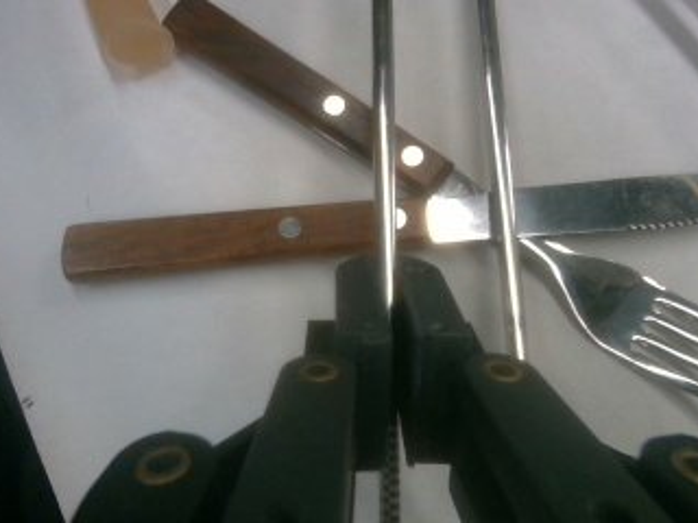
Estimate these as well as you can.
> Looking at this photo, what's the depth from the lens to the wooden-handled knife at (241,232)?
Approx. 12.4 cm.
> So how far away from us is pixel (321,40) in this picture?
Approx. 15.2 cm.
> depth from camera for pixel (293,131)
Approx. 14.3 cm.
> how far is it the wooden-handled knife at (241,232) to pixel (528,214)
Approx. 7.7 cm.
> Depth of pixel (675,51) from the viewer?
Approx. 15.1 cm.
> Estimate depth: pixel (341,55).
Approx. 15.0 cm.
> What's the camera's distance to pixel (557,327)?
Approx. 12.9 cm.
